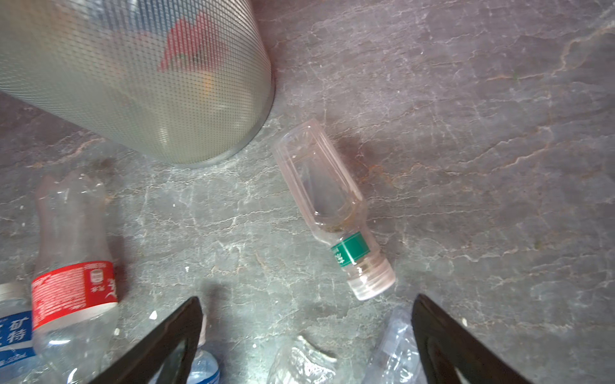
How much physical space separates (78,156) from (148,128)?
250 millimetres

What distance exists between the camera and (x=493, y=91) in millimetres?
251

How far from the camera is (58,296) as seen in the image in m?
0.214

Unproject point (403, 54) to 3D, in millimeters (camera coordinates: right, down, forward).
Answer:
(132, -164, 285)

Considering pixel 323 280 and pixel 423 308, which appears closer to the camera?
pixel 423 308

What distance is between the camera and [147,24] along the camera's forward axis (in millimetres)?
138

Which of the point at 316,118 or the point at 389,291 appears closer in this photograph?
the point at 389,291

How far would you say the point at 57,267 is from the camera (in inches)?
11.37

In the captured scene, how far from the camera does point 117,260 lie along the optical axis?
276mm

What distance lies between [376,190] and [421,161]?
0.060 meters

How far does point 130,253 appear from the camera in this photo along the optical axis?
276 millimetres

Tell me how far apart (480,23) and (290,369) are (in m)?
0.443

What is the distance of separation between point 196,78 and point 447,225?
0.893 ft

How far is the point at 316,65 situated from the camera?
305 mm

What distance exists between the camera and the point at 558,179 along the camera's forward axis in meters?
0.216

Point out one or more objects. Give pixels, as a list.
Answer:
- green-banded bottle (327, 202)

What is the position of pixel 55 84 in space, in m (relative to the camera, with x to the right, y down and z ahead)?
(-0.163, -0.063, 0.141)

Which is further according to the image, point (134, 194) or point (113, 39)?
point (134, 194)
